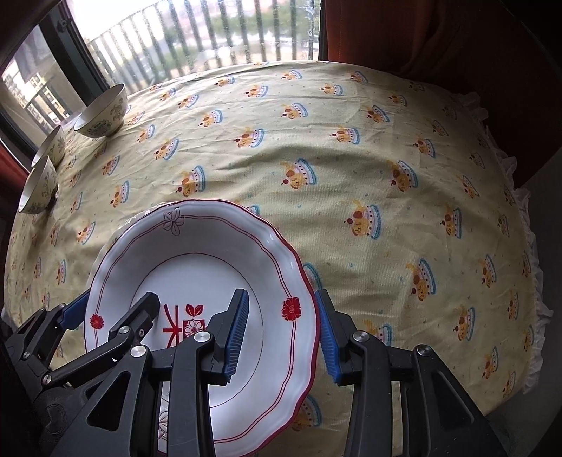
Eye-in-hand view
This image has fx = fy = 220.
| the spot at pixel (355, 186) distance to camera (inches) | 8.3 |
| viewer distance to the spot at pixel (321, 138) (inches) | 9.1 |
| the spot at pixel (334, 401) distance to camera (inches) | 5.7 |
| the spot at pixel (320, 125) z-depth (inches) | 9.6 |
| viewer distance to the spot at pixel (131, 187) (inches) | 9.1 |
| range to the spot at pixel (361, 78) (inches) | 11.1 |
| point-to-point distance the spot at pixel (320, 125)–the spot at pixel (355, 186) (inches) | 3.9 |
